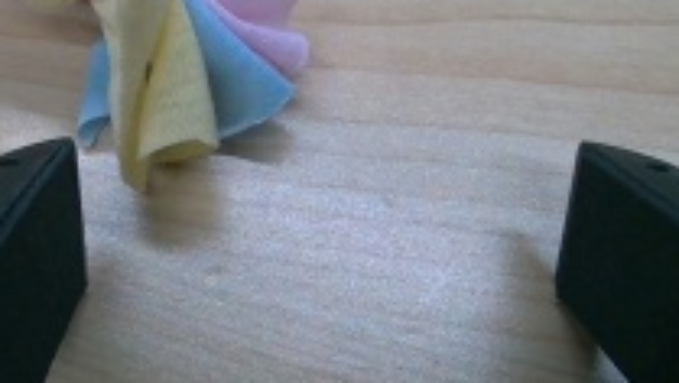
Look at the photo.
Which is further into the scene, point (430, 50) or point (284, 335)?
It's point (430, 50).
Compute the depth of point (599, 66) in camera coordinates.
12.7 cm.
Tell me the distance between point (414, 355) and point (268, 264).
It comes to 2.4 cm.
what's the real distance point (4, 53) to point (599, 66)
About 10.3 cm, straight-line.
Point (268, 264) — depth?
Close to 10.5 cm.
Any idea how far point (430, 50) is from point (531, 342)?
roughly 5.2 cm
